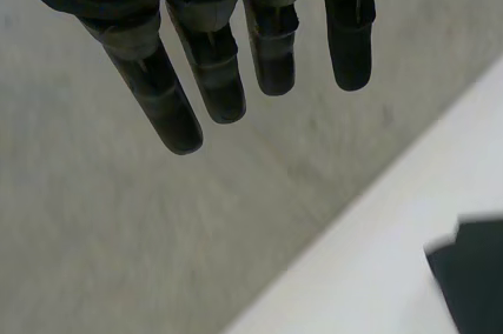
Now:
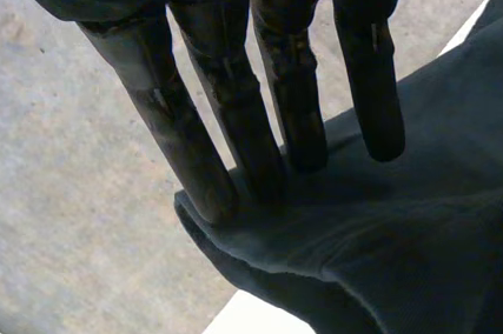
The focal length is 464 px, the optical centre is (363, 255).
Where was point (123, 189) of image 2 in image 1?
[76, 283]
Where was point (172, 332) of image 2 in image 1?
out of view
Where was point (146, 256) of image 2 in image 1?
out of view
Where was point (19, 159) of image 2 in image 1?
out of view
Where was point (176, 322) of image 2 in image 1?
out of view
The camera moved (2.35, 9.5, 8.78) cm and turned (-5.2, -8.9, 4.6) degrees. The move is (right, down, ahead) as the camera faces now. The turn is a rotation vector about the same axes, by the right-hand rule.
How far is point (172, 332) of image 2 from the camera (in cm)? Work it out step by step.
Same point in image 1: out of view, so can't triangulate
Depth ≈ 67.0 cm
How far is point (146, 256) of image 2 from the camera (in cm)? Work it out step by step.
Same point in image 1: out of view, so can't triangulate
Depth ≈ 63.8 cm
